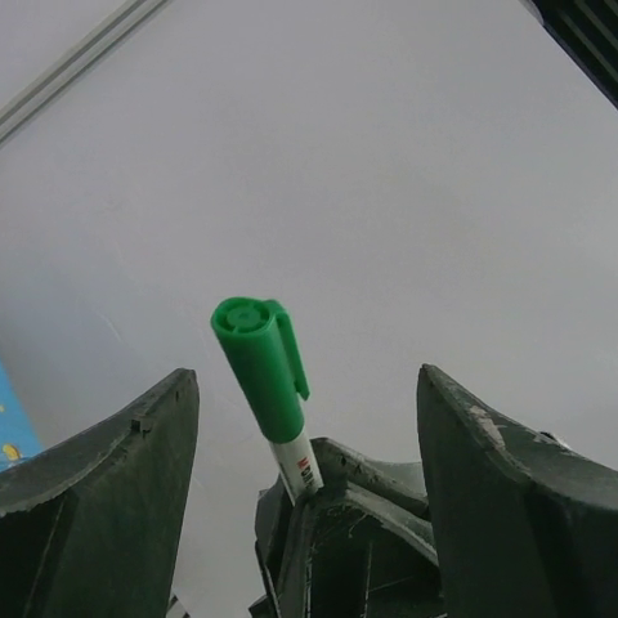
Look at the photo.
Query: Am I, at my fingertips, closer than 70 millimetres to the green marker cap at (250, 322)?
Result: Yes.
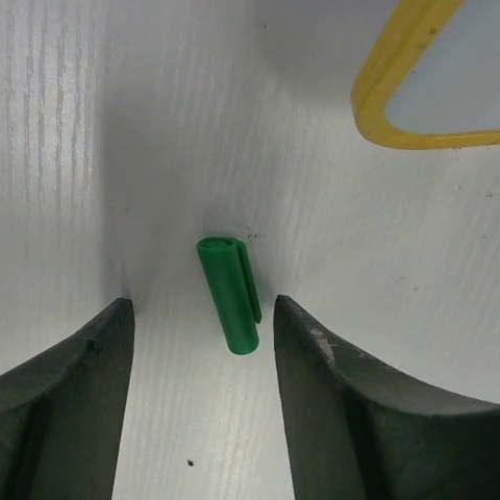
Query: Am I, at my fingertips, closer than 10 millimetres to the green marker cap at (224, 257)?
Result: No.
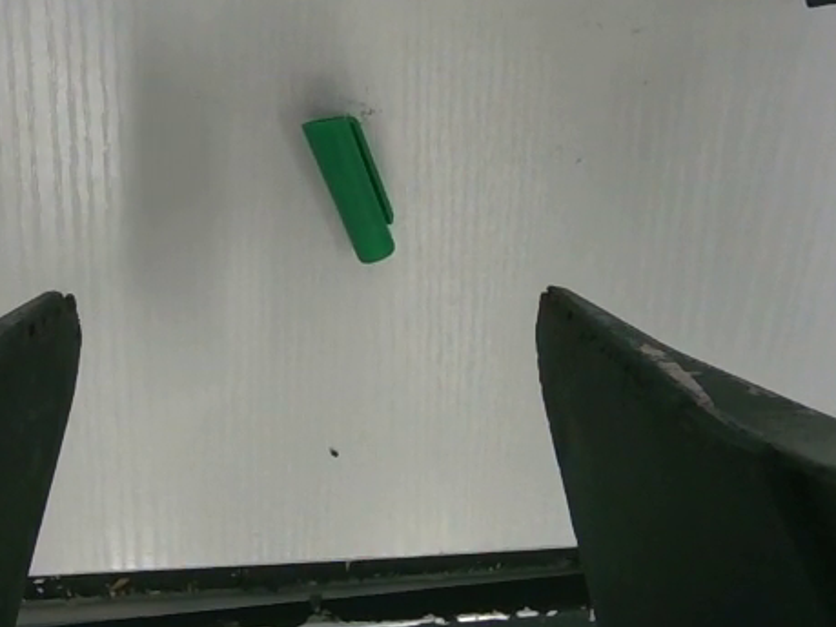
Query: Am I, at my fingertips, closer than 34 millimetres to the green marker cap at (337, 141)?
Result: No.
